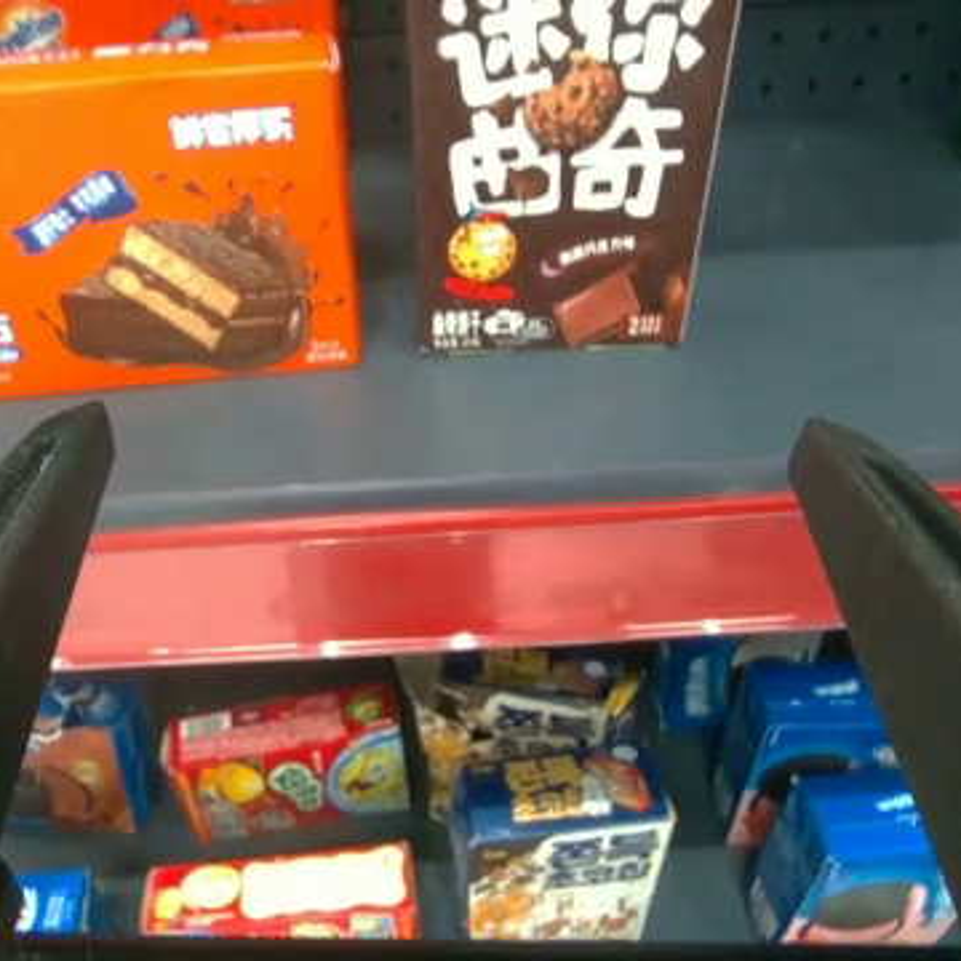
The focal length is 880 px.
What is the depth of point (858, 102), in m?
0.419
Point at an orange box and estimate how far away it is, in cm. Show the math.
Location: (52, 222)
Edges: (19, 58), (49, 390)
Apparent size = √((49 − 19)² + (390 − 58)²) = 333 px
True size ≈ 9.7 cm
Depth = focal length × true size ÷ apparent size = 880 × 9.7 ÷ 333 = 25.6 cm
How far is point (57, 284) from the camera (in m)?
0.259
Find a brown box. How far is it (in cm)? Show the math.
Location: (561, 97)
Edges: (417, 176), (708, 176)
Apparent size = 708 − 417 = 291 px
True size ≈ 8.4 cm
Depth = focal length × true size ÷ apparent size = 880 × 8.4 ÷ 291 = 25.4 cm
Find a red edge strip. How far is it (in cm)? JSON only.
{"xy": [415, 583], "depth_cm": 23.8}
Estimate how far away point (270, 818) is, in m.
0.571
